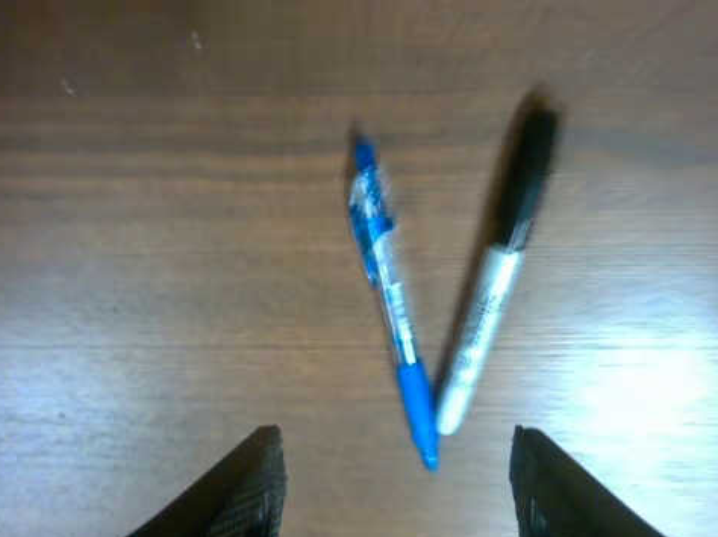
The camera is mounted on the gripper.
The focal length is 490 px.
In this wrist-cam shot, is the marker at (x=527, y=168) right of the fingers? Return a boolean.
True
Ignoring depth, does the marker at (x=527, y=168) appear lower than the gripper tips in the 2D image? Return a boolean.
False
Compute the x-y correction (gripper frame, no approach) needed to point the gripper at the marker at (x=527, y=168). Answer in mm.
44 right, 32 up
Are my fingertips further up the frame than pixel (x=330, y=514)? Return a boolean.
True
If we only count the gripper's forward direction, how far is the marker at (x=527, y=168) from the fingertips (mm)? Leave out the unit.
99
